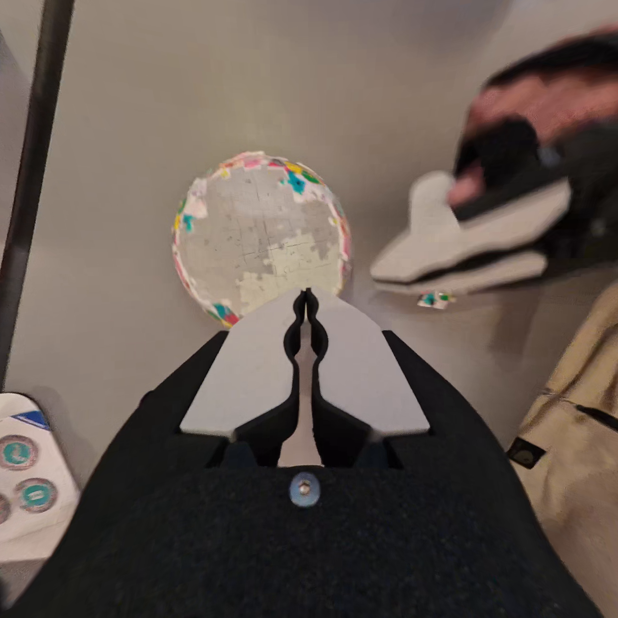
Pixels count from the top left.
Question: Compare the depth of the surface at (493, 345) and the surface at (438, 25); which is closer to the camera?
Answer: the surface at (438, 25)

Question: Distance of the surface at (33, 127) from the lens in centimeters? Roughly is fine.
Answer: around 24 cm

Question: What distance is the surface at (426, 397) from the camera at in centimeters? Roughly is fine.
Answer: around 7 cm

